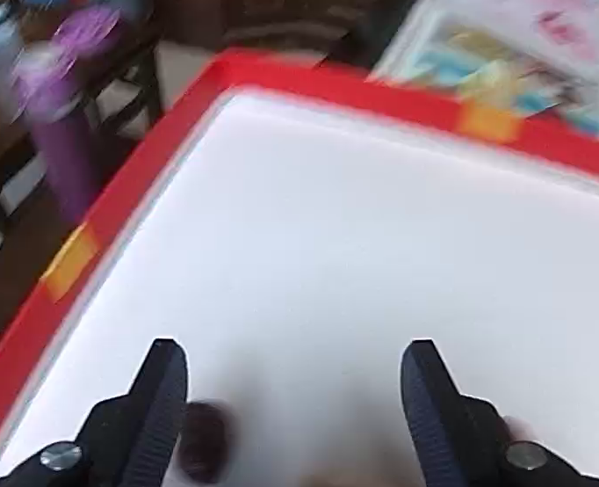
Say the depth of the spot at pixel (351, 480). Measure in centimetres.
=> It's roughly 15.6 cm from the lens.
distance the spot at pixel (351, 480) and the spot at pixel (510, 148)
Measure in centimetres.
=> ~16.7 cm
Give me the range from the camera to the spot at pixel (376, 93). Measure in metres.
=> 0.245 m from the camera.
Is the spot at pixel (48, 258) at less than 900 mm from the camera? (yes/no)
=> yes
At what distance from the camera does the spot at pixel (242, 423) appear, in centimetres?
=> 16.8 cm.
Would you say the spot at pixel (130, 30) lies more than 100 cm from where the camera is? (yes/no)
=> no
